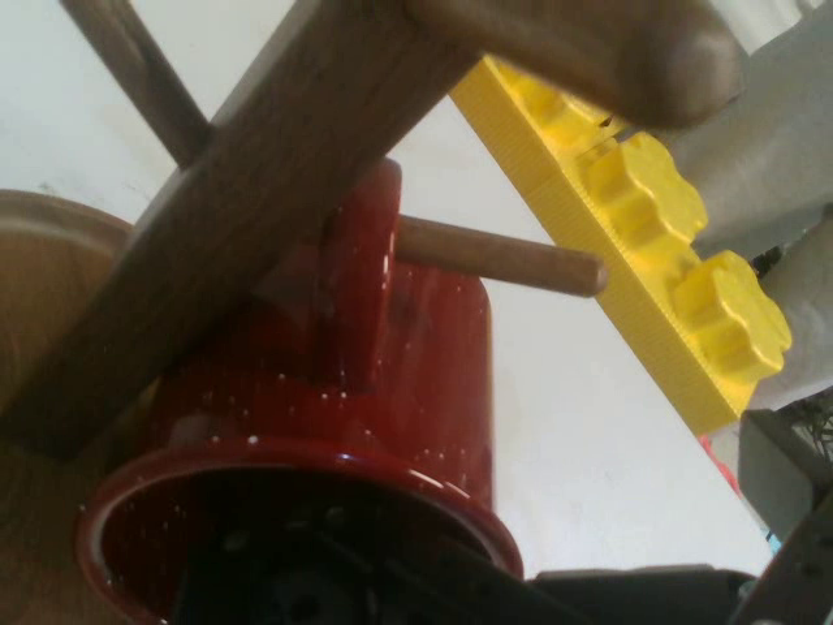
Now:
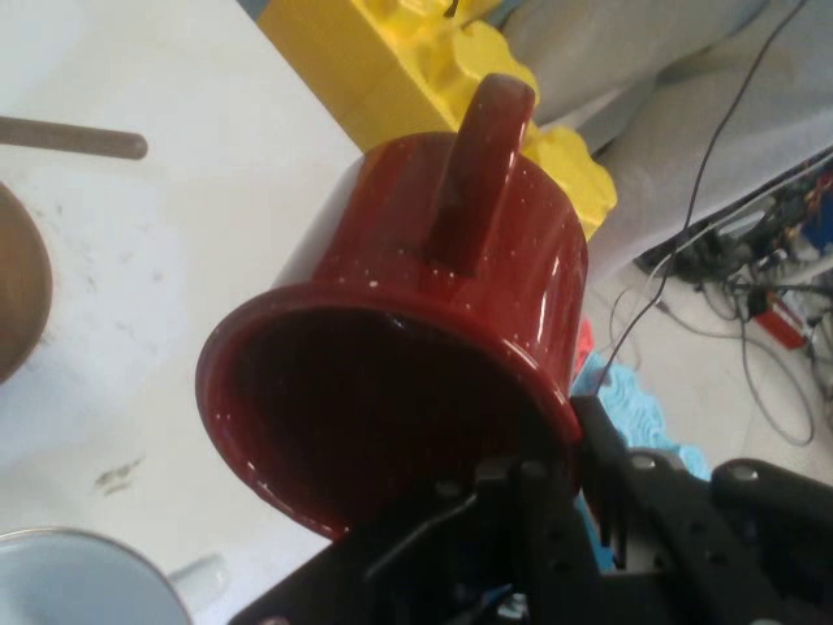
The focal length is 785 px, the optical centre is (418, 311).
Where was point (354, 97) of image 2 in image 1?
hidden
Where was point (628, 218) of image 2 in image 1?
[791, 360]
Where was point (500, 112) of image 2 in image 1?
moved
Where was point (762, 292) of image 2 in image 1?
out of view
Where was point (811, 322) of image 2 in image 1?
out of view
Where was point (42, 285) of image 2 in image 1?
hidden
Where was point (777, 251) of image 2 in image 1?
out of view
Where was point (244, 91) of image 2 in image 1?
[458, 190]
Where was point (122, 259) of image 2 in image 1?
hidden
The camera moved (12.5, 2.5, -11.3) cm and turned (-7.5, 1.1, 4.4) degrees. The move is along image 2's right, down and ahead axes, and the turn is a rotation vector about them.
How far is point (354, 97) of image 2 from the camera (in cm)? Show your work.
Same point in image 1: hidden, so can't triangulate
Depth ~ 86.2 cm
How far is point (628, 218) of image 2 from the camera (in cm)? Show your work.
Same point in image 1: (791, 360)
Lens distortion: small
Without the rotation = (791, 360) rotated by (7.5, -1.1, -4.4) degrees = (772, 229)
Parallax in x = 772 - 628 = 144 px
Pixels from centre = 772 - 418 = 354 px
Depth = (focal length * move right - pixels from centre * move ahead) / parallax = (785 * 12.5 - 354 * (-11.3)) / 144 = (9812.5 - (-4000.2)) / 144 = 13812.7 / 144 = 95.9 cm
